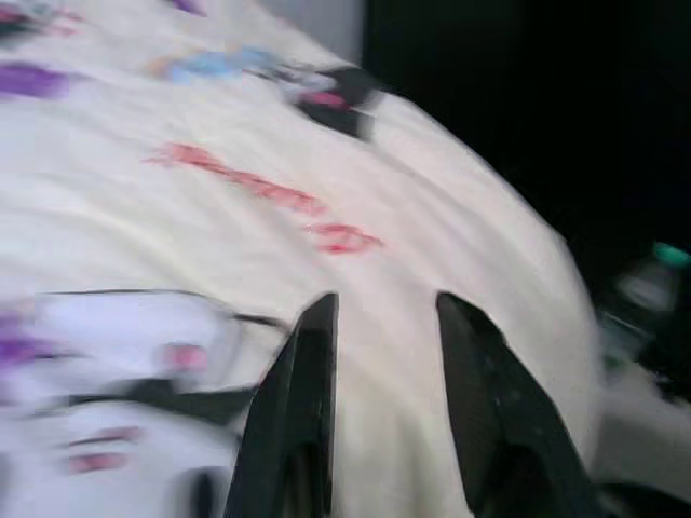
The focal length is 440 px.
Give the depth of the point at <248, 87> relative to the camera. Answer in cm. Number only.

36.9

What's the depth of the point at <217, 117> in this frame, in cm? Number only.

31.6

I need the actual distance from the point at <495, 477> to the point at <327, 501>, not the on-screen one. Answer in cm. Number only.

2.9

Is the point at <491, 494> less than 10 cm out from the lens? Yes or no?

Yes.

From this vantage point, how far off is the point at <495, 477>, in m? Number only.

0.071

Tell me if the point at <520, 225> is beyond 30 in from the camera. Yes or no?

No.

